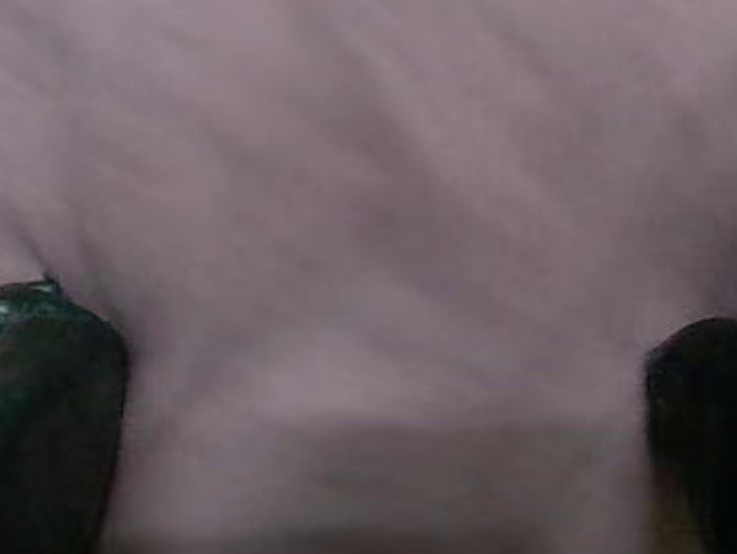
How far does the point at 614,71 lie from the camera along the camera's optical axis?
0.313 ft

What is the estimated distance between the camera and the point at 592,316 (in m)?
0.100

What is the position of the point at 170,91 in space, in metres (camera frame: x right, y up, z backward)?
(-0.022, 0.020, -0.089)

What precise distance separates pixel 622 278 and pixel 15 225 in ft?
0.232

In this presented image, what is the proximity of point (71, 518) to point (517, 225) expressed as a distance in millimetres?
57

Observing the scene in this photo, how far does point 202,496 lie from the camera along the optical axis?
92mm

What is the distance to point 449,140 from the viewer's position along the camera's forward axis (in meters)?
0.093

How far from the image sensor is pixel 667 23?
0.312 ft

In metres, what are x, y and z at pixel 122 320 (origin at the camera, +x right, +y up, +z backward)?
(-0.028, -0.005, -0.094)

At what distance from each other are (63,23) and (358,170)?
0.035 m

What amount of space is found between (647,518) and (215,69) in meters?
0.074

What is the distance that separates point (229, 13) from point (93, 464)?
0.049 metres

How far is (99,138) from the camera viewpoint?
90mm

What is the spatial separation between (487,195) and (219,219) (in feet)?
0.100

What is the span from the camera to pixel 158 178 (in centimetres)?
9.1

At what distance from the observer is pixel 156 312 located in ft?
0.307

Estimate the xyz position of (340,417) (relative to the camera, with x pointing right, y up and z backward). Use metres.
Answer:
(-0.003, -0.016, -0.094)

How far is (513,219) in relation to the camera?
96 millimetres
